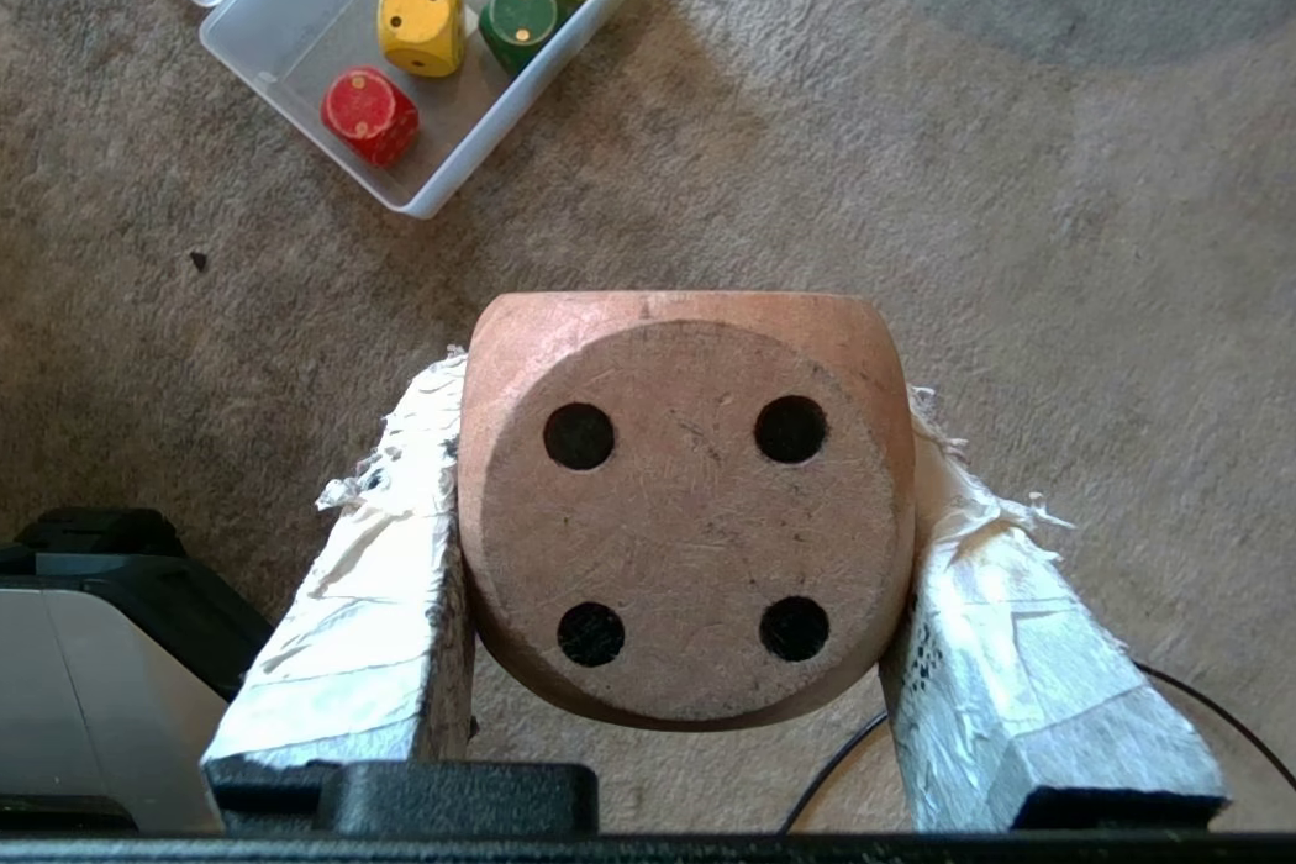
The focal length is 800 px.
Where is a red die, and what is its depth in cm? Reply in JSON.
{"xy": [367, 109], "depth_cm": 51.6}
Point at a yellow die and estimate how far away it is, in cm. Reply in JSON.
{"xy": [427, 59], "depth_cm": 52.9}
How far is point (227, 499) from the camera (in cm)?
57.5
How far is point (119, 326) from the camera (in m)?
0.571
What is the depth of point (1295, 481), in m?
0.591
